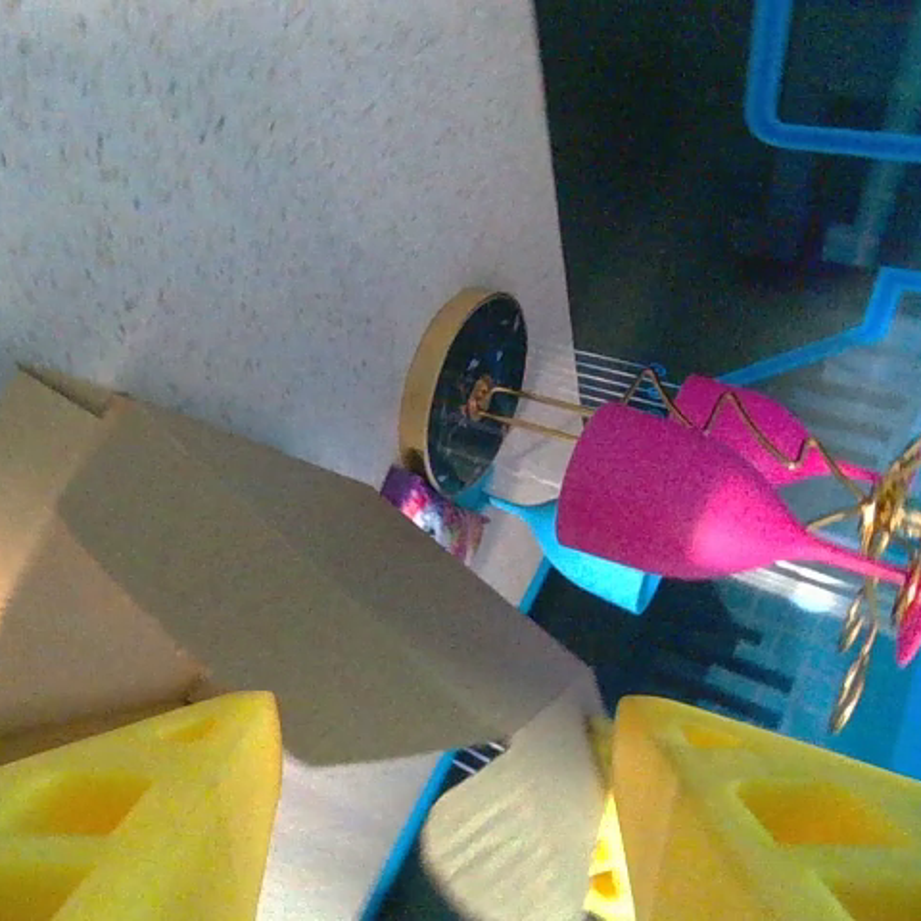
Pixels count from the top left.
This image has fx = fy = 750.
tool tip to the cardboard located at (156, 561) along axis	4 inches
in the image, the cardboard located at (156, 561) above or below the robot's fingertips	above
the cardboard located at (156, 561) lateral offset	left: 3 inches
